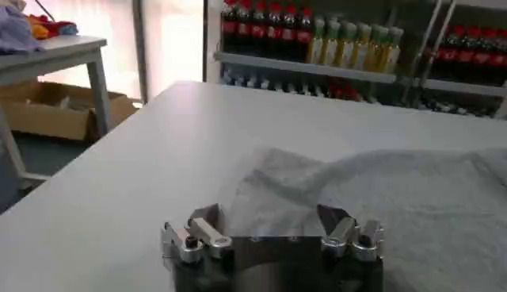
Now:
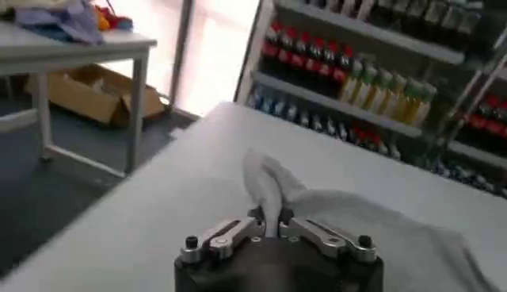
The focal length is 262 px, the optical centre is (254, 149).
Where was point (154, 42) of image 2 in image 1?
[104, 41]
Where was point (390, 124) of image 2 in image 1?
[364, 76]
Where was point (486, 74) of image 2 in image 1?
[446, 3]
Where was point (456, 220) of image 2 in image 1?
[435, 145]
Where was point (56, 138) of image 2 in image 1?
[30, 165]
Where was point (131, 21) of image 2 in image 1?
[74, 24]
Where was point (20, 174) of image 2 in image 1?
[1, 209]
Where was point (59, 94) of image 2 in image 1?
[23, 121]
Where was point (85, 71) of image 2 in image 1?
[46, 92]
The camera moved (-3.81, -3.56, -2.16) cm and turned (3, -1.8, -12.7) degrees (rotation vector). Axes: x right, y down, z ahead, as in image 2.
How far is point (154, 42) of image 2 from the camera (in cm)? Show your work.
Same point in image 1: (104, 41)
Lens distortion: small
Without the rotation = (104, 41) rotated by (-3, 1.8, 12.7) degrees = (143, 30)
Disparity in y = 30 - 42 = -12 px
Pixels from centre = 30 - 149 = -119 px
Depth = (focal length × move down - pixels from centre × move ahead) / disparity = (262 × (-3.56) - (-119) × (-2.16)) / (-12) = (-932.72 - 257.04) / (-12) = -1189.76 / (-12) = 99.1 cm
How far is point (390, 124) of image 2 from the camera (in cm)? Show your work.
Same point in image 1: (364, 76)
Lens distortion: small
Without the rotation = (364, 76) rotated by (-3, 1.8, 12.7) degrees = (385, 116)
Disparity in y = 116 - 124 = -8 px, too small to triangulate
Estimated depth ≈ 127.7 cm
